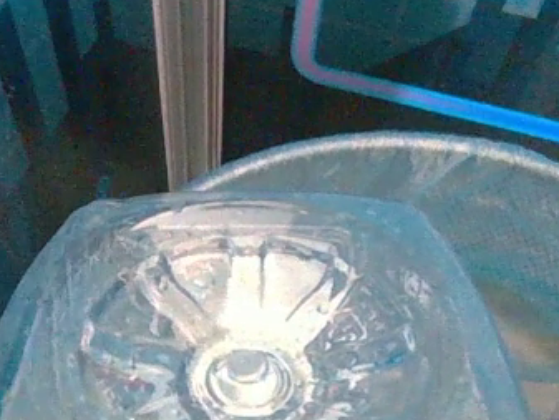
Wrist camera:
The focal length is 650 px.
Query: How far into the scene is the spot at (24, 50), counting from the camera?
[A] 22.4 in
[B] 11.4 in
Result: [B]
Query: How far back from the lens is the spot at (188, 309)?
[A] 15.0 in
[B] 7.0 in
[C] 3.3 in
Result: [C]
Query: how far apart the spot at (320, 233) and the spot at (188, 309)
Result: 0.9 in
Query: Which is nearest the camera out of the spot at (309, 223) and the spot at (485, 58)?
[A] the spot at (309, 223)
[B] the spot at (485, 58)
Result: [A]
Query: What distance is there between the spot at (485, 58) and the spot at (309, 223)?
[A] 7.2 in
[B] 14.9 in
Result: [B]
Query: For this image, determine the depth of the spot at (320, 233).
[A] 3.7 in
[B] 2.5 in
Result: [A]
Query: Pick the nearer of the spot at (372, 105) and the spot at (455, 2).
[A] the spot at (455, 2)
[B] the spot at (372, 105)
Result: [A]
